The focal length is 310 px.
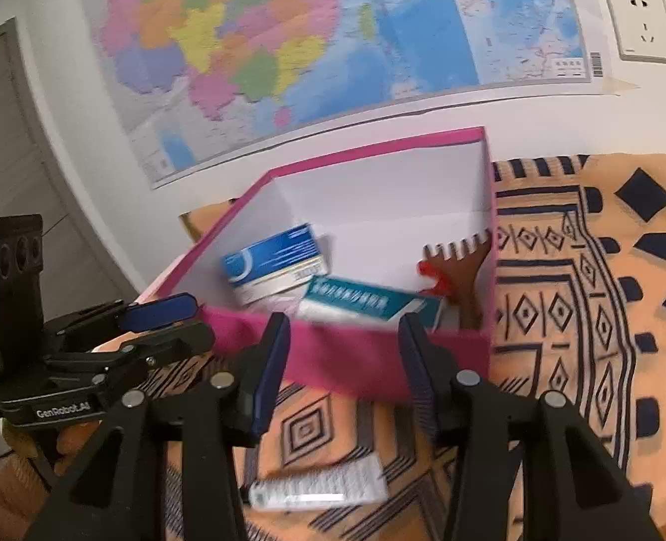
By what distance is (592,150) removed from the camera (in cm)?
23.3

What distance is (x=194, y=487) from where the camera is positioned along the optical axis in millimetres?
45

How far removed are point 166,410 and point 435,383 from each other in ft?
0.243

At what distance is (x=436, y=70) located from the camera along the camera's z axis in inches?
10.55

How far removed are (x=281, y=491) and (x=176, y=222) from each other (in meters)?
0.754

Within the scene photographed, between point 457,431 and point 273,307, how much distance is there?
271mm

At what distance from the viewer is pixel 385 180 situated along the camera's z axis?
0.349 meters

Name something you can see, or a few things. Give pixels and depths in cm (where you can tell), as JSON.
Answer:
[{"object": "map", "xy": [305, 31], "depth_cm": 29.3}, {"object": "blue carton", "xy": [275, 262], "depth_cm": 33.6}, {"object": "white tube", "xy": [320, 484], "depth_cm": 16.8}, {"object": "cloth", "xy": [629, 305]}]

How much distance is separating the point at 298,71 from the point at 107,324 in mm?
360

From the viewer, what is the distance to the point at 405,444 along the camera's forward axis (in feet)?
0.608

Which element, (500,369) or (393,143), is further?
(393,143)

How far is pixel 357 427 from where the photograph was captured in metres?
0.210

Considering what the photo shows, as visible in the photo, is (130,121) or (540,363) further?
(130,121)

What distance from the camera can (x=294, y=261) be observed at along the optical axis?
1.107ft

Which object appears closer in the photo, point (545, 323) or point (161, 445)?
point (161, 445)

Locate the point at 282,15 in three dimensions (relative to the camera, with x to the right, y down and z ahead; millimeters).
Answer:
(-69, -320, 286)

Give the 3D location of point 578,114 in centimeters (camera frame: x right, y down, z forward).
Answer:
(26.6, -16.1, 21.8)

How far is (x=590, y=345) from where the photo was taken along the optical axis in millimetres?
167
